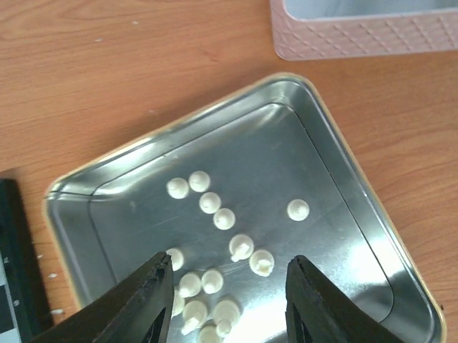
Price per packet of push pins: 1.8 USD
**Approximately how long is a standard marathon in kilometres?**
A standard marathon is approximately 42.2 kilometres long.

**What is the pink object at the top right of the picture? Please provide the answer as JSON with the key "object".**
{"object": "a pink basket or bin with a textured side"}

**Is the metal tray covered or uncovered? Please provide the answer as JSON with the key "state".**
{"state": "uncovered"}

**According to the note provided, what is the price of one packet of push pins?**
1.8 USD

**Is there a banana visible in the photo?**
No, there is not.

**Does the end effector need a leftward or rightward shift to align with the point near (x=364, y=31)?**
right

